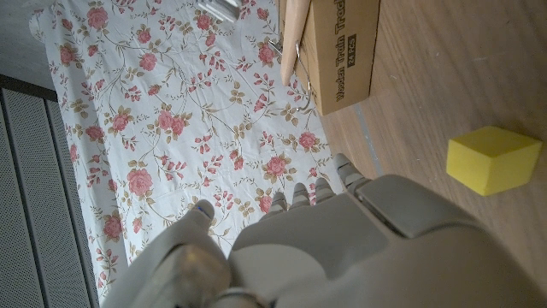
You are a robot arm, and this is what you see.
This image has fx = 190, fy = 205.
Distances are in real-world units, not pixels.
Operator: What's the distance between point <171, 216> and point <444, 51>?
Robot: 68.1 centimetres.
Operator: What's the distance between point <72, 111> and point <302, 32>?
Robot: 85.3 centimetres.
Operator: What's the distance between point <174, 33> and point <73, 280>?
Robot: 141.6 centimetres.
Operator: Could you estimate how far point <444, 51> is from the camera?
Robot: 13.8 centimetres.
